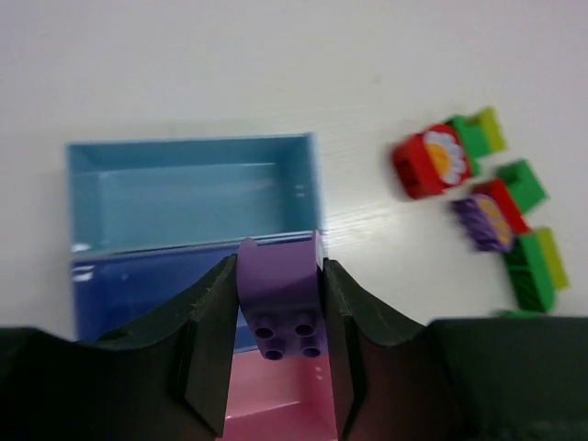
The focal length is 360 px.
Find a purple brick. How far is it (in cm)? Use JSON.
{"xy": [278, 289], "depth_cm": 12.7}
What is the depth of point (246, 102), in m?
0.333
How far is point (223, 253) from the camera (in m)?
0.310
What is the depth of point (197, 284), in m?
0.111
